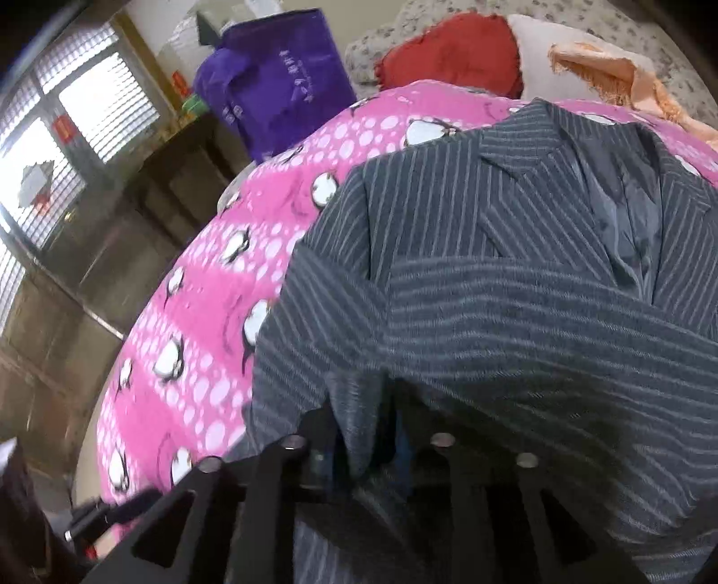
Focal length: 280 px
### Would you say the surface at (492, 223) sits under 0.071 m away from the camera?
No

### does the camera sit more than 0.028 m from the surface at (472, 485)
Yes

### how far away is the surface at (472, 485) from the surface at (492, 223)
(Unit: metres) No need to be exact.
~0.13 m

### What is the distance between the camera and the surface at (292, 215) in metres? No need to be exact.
~0.24 m

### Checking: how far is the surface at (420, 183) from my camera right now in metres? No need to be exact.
~0.16 m

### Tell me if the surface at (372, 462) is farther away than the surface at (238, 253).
No

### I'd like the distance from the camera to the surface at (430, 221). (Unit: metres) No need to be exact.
~0.15 m

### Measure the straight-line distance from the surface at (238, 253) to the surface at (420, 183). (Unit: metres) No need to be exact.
~0.18 m

